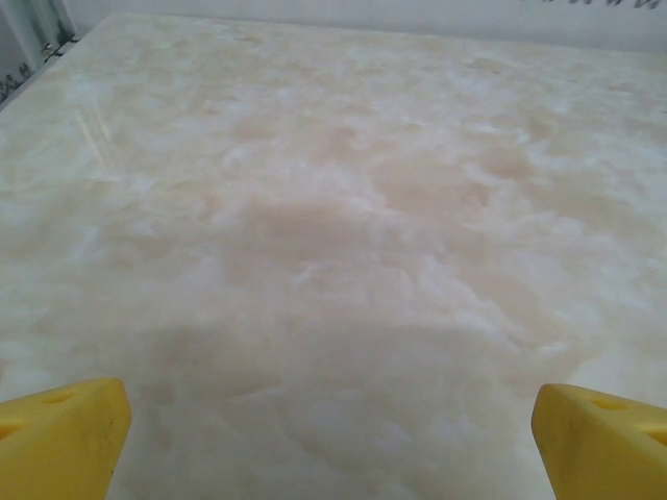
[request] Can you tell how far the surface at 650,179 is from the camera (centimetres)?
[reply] The depth is 26.5 cm.
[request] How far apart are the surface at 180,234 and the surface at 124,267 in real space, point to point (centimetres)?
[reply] I'd say 3.2 cm.
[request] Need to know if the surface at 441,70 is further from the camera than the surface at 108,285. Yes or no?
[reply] yes
